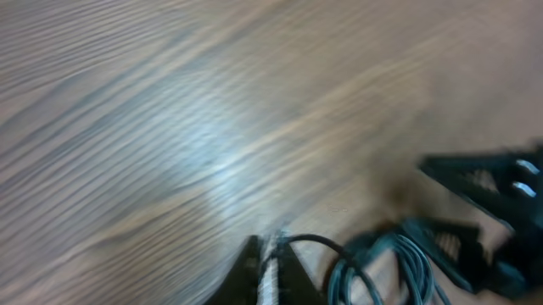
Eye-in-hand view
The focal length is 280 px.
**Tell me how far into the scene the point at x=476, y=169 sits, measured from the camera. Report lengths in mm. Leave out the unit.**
207

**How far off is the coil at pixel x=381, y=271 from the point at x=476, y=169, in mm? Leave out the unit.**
139

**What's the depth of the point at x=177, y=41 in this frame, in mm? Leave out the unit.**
250

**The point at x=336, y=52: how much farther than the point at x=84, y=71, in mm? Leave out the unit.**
76

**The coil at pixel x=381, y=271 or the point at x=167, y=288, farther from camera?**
coil at pixel x=381, y=271

